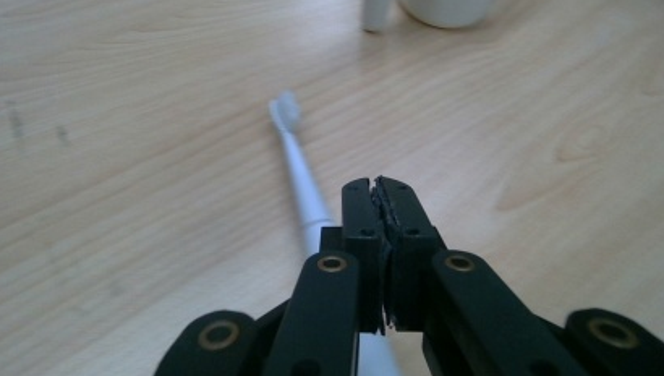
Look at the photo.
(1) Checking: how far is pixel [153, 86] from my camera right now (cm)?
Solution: Estimated at 21.7 cm.
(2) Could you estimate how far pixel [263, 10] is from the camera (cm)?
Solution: Close to 25.5 cm.
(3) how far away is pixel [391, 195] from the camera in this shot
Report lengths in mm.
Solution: 93 mm from the camera.
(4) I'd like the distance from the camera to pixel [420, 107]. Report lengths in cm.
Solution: 22.2 cm, roughly.
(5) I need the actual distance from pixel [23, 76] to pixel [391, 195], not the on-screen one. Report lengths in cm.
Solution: Approximately 24.8 cm.
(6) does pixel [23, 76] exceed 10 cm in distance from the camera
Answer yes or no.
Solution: Yes
